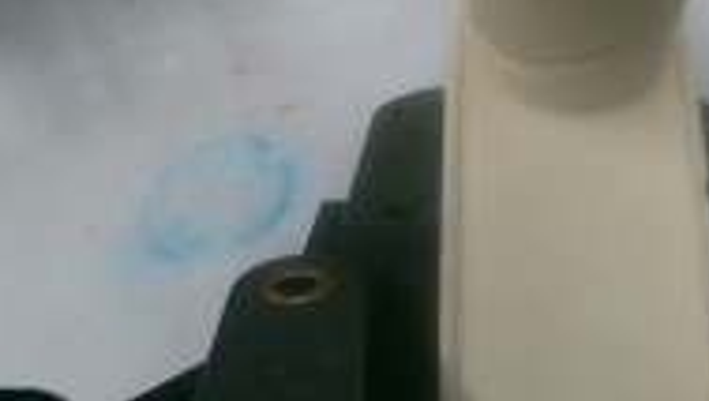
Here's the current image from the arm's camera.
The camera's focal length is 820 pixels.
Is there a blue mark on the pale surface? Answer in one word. Yes
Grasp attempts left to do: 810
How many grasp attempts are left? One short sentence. There are 810 grasp attempts left.
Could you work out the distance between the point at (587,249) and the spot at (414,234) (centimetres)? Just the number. 1.7
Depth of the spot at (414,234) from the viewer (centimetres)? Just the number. 8.1
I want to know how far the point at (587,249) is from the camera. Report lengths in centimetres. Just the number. 7.8
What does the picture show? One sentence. A blurry close-up shows black gripper parts and a cream-coloured piece in front of a whitish surface with a blue ring-shaped mark.
